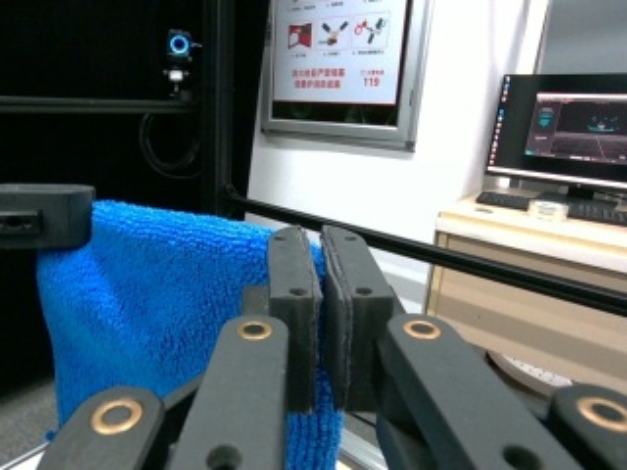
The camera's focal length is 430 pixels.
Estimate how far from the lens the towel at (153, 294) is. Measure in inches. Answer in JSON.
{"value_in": 6.2}
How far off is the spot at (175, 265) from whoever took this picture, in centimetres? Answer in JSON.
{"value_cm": 15.0}
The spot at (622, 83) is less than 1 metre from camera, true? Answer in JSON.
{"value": false}
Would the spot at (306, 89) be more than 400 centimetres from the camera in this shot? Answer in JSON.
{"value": false}
